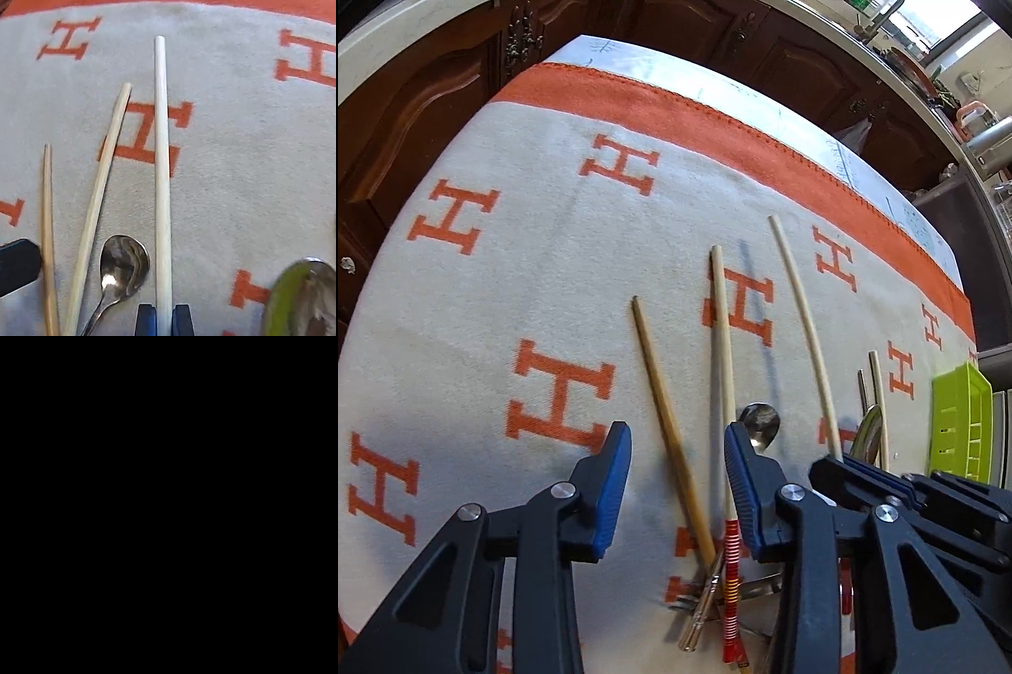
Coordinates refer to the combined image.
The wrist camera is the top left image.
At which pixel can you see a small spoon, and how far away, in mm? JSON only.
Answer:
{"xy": [123, 268], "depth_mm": 147}

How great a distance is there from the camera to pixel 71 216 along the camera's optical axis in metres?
0.172

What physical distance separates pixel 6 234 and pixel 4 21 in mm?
226

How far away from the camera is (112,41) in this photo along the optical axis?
21.6 centimetres

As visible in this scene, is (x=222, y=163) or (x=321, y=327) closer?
(x=321, y=327)

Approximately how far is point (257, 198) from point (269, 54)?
3.56 inches

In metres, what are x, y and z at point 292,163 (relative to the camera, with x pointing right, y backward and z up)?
(0.061, -0.153, 0.004)

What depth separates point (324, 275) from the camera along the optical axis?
0.351 feet

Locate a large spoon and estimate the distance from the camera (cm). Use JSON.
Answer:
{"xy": [308, 329], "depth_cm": 10.4}

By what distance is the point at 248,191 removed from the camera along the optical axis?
0.500 ft

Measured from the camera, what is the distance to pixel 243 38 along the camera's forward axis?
0.189 metres

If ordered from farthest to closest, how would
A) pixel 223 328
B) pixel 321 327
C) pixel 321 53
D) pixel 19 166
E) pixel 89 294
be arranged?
pixel 19 166, pixel 321 53, pixel 89 294, pixel 223 328, pixel 321 327

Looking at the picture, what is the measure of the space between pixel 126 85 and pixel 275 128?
0.091 metres

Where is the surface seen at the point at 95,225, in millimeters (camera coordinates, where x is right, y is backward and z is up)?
(-38, -165, -29)

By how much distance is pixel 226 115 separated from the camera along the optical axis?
0.171m

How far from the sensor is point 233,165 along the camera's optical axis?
0.159m

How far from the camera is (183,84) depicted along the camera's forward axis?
18.6cm

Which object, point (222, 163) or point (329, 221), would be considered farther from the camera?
point (222, 163)

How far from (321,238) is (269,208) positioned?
0.028 meters
